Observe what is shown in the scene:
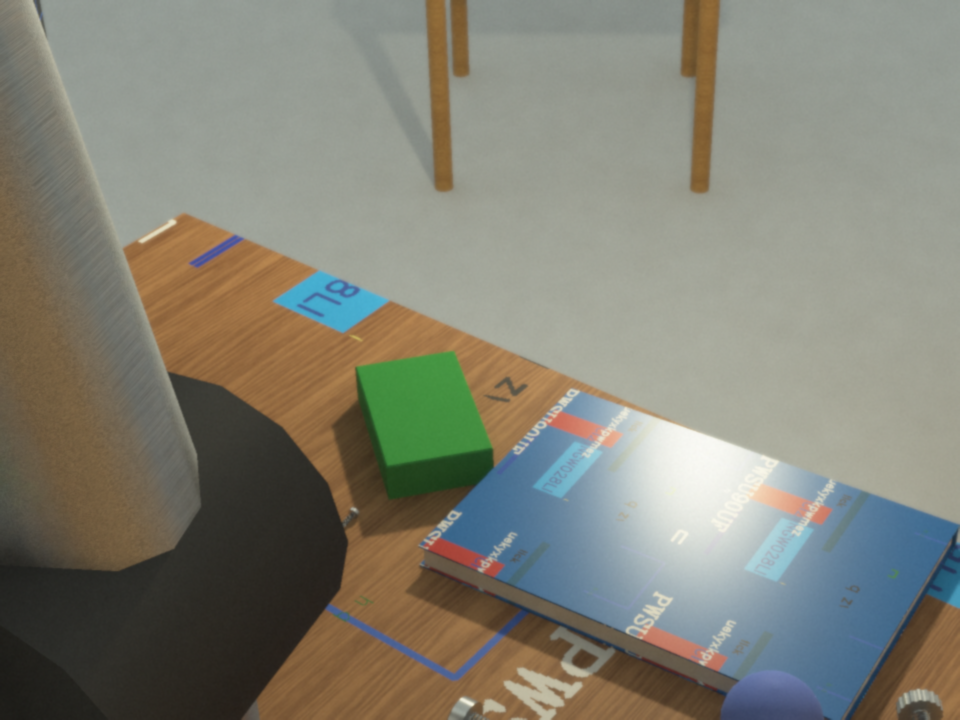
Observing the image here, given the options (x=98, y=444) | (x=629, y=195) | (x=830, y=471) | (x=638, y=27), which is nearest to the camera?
(x=98, y=444)

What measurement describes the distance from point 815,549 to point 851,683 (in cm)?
8.6

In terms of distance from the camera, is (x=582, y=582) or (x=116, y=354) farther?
(x=582, y=582)

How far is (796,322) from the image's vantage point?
2214 mm

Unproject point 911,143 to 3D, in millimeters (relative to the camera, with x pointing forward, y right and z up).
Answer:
(2596, 663, 333)

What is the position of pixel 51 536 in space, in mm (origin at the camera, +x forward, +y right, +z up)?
(481, -122, -50)

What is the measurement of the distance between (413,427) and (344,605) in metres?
0.113

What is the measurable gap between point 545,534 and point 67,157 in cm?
41.0

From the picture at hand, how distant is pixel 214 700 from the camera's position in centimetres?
50.8

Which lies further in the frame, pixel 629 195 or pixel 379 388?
pixel 629 195

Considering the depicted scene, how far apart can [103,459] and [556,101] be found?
2.317 metres

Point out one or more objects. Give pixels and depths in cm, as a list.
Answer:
- box (423, 424): 87.2 cm

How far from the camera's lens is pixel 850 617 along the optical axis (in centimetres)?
76.4

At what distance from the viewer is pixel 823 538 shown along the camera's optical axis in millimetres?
807

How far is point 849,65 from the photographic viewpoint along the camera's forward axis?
2818 millimetres

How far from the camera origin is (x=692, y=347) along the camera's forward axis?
2.175 metres

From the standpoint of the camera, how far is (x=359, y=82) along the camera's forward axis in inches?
110.89

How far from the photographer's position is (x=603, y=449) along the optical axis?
86.6cm
